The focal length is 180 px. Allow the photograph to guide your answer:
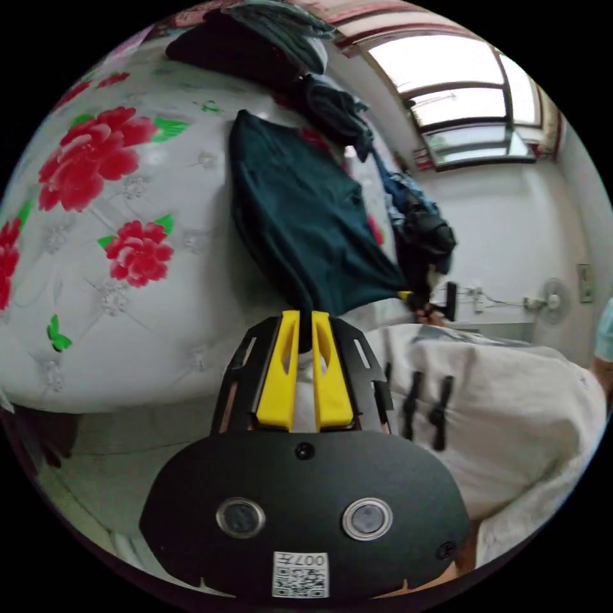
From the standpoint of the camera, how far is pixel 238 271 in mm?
251

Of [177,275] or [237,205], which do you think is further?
[237,205]

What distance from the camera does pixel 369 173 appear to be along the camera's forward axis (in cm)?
73.9

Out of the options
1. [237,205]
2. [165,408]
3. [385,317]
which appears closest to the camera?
[165,408]

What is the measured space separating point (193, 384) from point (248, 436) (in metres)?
0.203

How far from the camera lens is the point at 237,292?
248mm

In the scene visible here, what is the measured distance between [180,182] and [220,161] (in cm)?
8.8

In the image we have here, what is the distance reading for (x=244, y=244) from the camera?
0.252 meters

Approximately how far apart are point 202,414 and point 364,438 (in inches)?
9.51

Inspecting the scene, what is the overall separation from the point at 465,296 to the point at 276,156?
2.498 meters

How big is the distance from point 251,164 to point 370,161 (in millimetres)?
934

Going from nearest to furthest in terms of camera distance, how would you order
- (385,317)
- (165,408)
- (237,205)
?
(165,408) → (237,205) → (385,317)

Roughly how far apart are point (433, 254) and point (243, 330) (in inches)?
38.25

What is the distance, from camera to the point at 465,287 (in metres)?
1.724

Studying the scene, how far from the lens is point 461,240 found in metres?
1.646

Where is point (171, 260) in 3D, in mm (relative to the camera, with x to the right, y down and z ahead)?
(-174, -65, 181)

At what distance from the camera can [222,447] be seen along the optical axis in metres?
0.044

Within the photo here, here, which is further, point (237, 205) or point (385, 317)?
point (385, 317)

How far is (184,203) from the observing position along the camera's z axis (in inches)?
7.42

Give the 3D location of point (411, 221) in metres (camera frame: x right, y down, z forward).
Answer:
(0.555, -0.492, 0.815)

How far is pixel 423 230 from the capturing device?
2.554 ft

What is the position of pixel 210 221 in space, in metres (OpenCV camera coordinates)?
(-0.145, -0.131, 0.220)

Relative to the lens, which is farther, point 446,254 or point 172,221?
point 446,254
